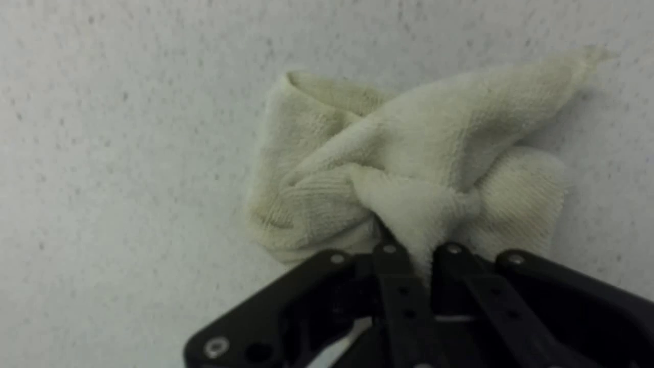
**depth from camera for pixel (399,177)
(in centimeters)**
14.3 centimeters

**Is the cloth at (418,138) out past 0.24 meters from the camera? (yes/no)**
No

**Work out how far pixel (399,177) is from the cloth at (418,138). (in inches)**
0.6 inches

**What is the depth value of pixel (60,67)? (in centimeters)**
16.9 centimeters

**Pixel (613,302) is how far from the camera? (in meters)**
0.098 meters

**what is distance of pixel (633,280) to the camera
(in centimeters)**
19.8 centimeters

